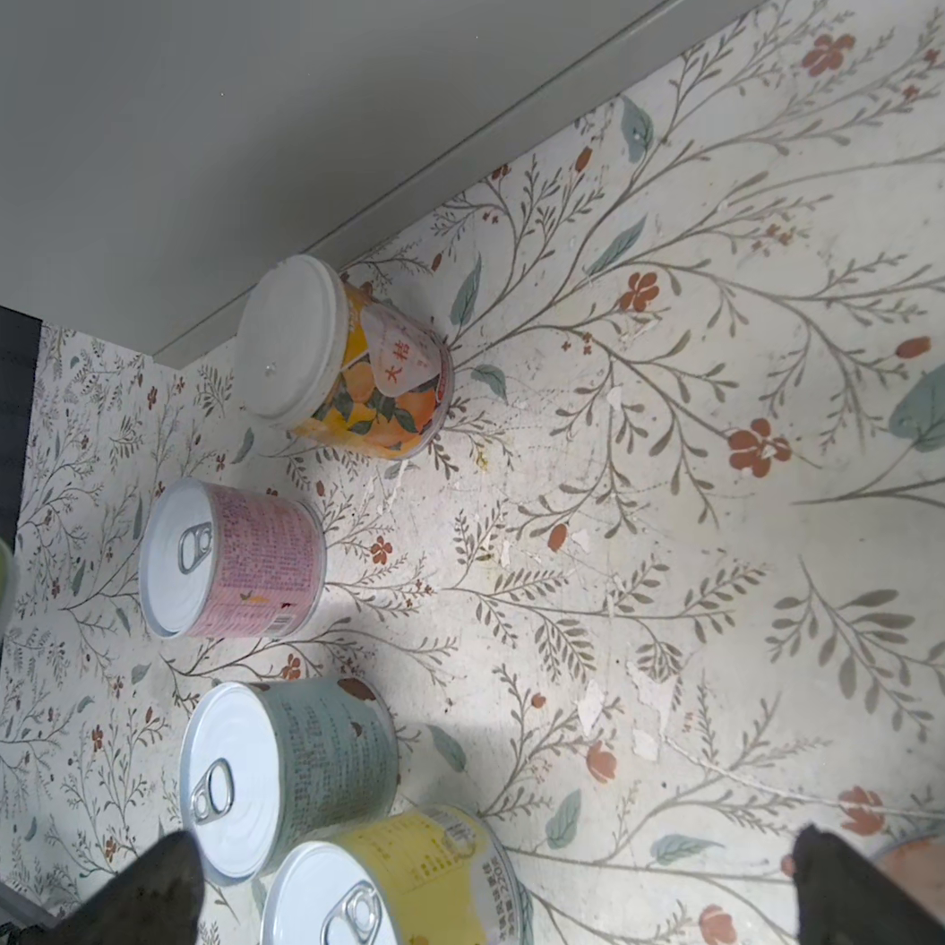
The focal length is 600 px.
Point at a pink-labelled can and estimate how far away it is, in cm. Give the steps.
Pixel: (232, 549)
Endpoints: (140, 558), (325, 558)
Size in the image = 325 - 140 = 185 px
Actual size: about 9.5 cm
Depth = focal length * actual size / size in the image = 600 * 9.5 / 185 = 30.8 cm
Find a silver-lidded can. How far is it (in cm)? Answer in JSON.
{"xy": [286, 747], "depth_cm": 23.4}
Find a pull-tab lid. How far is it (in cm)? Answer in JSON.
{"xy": [232, 780], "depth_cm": 24.8}
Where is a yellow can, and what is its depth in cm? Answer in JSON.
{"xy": [399, 923], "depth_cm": 18.8}
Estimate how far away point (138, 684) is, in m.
0.431
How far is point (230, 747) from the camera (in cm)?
25.1
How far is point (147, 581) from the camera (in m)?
0.315
